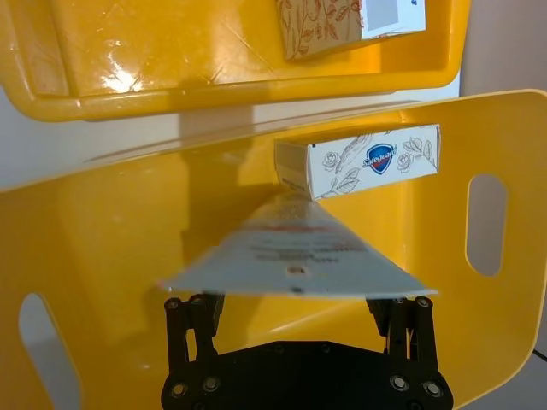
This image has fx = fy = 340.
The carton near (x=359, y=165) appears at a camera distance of 0.202 m.
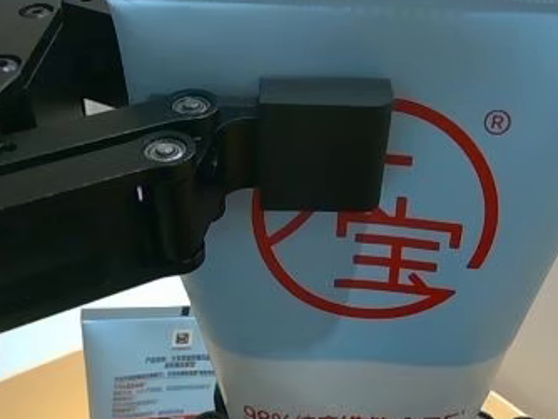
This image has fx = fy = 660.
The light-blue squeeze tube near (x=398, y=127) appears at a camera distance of 0.092 m.
